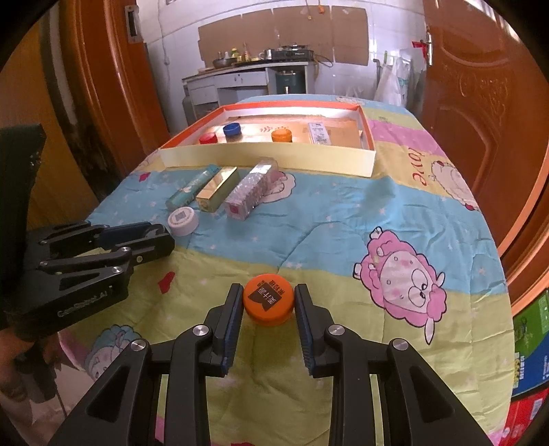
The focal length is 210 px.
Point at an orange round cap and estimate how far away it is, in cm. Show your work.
Location: (267, 296)
Edges: (268, 273), (268, 326)
Span in pixels = 326 - 273 = 53 px
Actual span ≈ 3.1 cm
Depth = focal length · actual span / span in pixels = 210 · 3.1 / 53 = 12.3 cm
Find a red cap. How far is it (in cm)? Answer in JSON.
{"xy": [208, 138], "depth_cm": 31.2}
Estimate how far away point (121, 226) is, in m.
0.151
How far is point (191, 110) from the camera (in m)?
1.946
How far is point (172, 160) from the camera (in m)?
0.280
